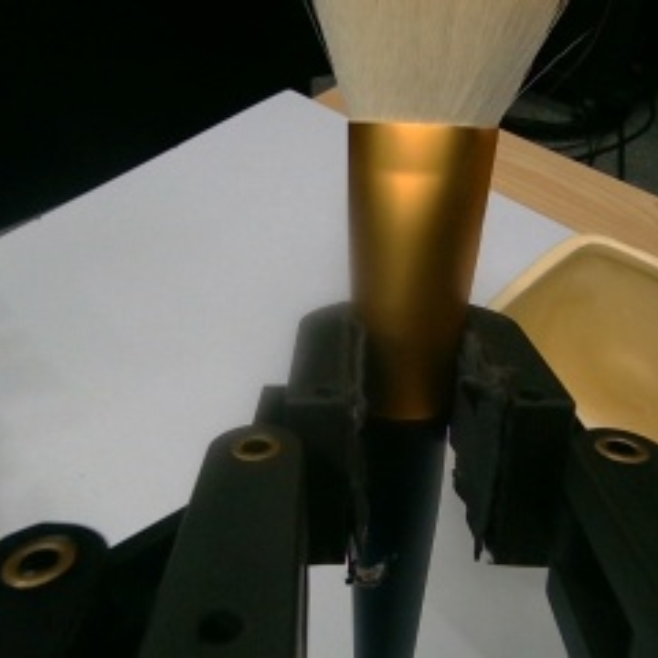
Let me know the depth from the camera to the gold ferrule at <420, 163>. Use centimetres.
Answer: approx. 7.0 centimetres
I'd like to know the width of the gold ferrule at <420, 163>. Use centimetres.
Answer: approx. 1.6 centimetres
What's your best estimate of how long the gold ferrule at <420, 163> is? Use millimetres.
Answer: approx. 40 millimetres
